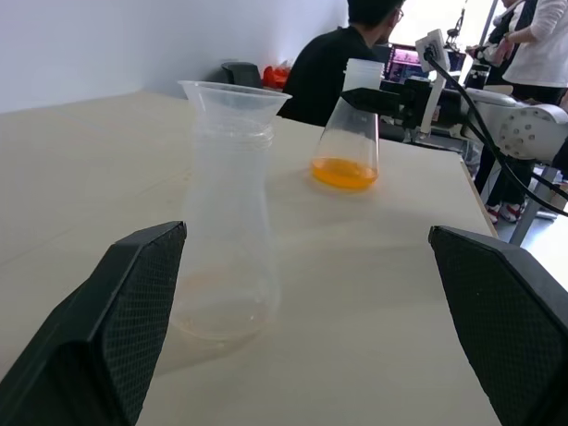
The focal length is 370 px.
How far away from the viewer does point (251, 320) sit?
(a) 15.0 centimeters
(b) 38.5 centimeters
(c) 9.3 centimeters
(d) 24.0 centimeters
d
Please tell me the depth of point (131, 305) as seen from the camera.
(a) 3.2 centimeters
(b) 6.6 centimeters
b
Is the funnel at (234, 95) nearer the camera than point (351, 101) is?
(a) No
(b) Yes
b
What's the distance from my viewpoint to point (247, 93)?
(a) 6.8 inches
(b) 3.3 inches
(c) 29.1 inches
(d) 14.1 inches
a
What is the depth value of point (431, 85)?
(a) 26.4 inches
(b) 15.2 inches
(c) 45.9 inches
b
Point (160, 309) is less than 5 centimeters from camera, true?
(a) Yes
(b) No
b
